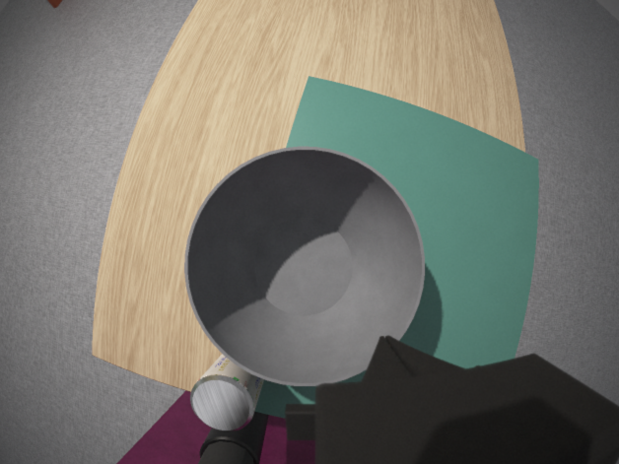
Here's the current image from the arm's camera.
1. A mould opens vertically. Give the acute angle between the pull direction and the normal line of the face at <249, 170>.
~81°
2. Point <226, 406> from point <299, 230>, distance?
~9 inches
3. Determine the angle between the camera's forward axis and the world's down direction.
~7°
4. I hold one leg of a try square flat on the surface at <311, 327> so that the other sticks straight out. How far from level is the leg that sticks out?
~35°
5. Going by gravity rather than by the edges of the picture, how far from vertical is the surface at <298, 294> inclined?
~90°
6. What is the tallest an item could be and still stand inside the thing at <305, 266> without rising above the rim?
~4 inches
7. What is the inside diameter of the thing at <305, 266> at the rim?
~9 inches
